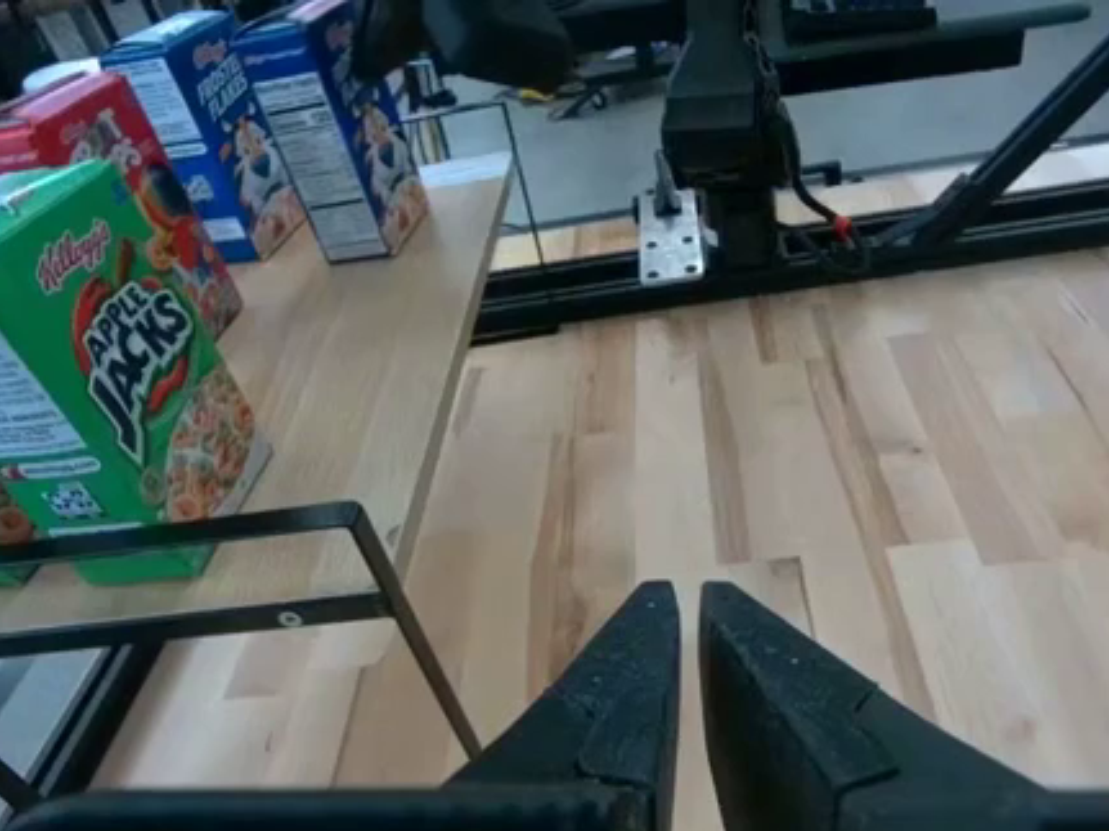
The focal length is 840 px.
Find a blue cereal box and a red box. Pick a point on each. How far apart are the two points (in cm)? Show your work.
Blue cereal box: pixel (333, 114), depth ≈ 40.8 cm
Red box: pixel (70, 124), depth ≈ 34.1 cm
Difference in the image plane ≈ 9.2 cm
Depth difference = 40.8 - 34.1 = 6.7 cm
Straight-line distance = √(difference in the image plane² + depth difference²) = √(9.2² + 6.7²) = 11.4 cm
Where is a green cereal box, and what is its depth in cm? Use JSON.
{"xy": [14, 294], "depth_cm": 22.1}
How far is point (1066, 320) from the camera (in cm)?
55.7
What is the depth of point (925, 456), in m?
0.481
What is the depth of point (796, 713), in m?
0.069
